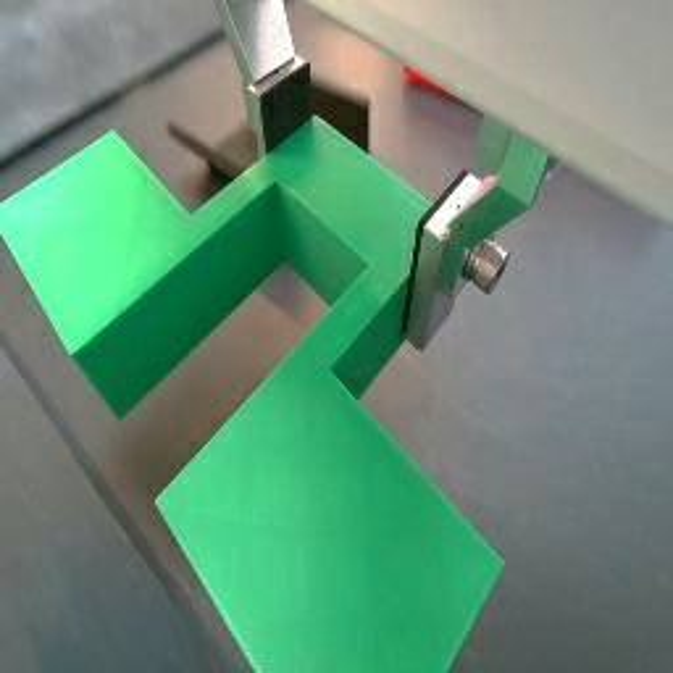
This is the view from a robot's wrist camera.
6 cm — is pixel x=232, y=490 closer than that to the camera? Nope
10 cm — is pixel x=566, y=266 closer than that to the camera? Nope
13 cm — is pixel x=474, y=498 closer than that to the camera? Nope
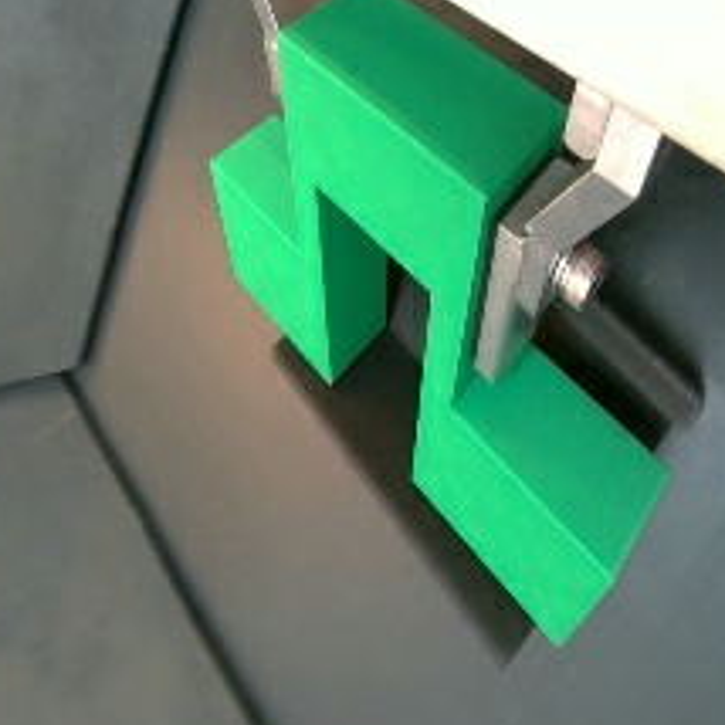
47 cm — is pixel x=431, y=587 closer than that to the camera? Yep
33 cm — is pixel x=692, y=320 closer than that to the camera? Yep
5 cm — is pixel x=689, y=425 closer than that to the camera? Nope
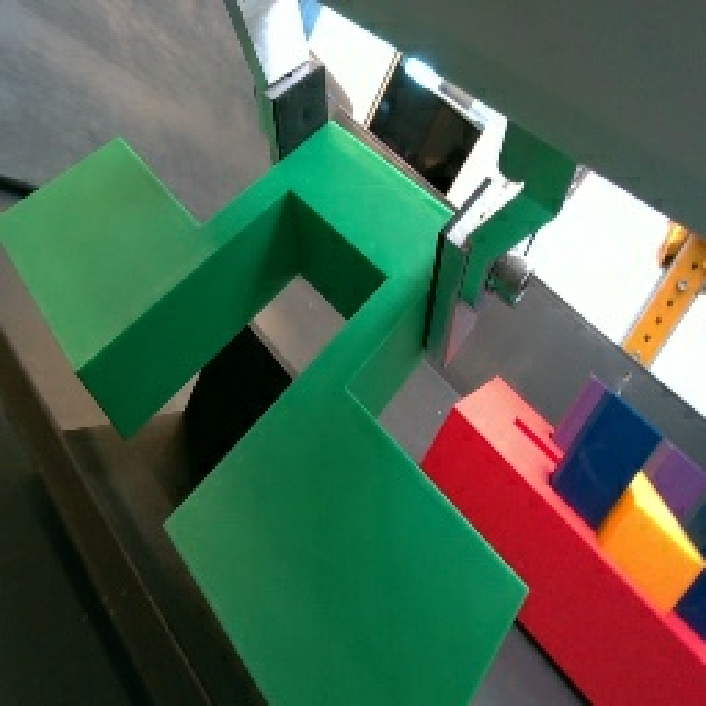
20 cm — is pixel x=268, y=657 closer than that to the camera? Yep
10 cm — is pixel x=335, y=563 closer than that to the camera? Yep
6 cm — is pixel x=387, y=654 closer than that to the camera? Nope
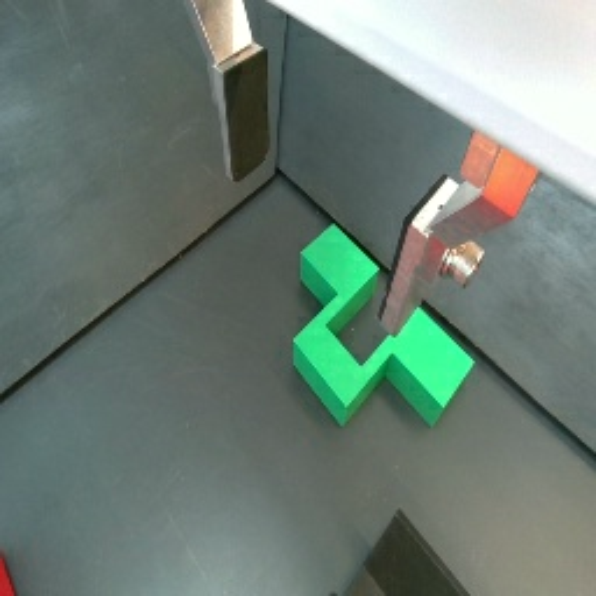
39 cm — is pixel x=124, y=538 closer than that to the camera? Yep
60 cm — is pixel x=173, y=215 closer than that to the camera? Yep
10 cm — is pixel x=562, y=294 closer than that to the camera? Nope
